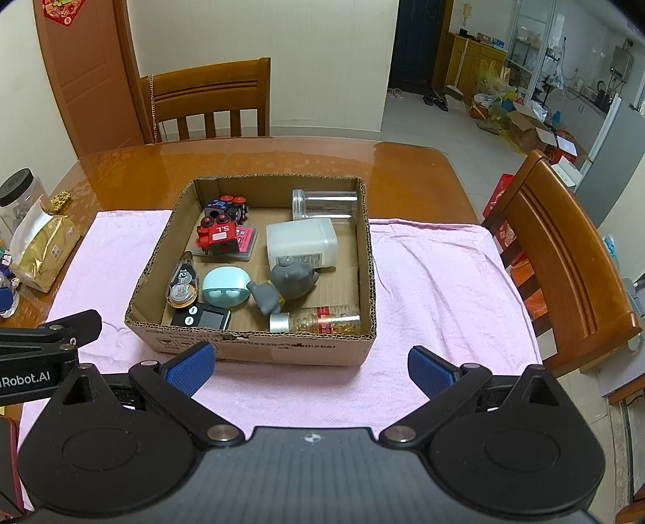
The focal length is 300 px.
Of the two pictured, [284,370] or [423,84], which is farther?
[423,84]

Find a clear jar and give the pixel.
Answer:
[327, 206]

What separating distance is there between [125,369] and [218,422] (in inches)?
12.99

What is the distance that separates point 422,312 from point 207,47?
6.864ft

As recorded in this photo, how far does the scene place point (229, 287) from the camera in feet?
1.092

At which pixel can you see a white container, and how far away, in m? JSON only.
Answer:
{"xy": [302, 242], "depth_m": 0.344}

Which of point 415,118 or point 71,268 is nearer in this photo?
point 71,268

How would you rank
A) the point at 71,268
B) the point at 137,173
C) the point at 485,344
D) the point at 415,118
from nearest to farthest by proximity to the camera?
the point at 485,344 → the point at 71,268 → the point at 137,173 → the point at 415,118

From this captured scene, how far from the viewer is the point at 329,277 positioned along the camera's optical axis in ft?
1.218

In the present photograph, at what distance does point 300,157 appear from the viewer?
0.561m

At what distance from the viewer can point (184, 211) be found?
1.272 ft

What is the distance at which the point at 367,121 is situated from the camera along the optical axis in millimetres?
1971

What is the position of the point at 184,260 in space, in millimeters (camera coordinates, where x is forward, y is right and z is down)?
(362, -167, -20)

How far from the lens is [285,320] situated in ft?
0.965

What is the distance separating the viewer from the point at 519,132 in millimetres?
2173

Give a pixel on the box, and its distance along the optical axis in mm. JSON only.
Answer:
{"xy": [258, 347], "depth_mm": 276}

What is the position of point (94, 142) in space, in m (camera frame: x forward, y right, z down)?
(1.314, -1.324, -0.808)

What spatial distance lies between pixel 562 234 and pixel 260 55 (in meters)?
1.977

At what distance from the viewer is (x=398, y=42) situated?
2613 millimetres

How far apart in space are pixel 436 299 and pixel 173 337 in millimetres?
320
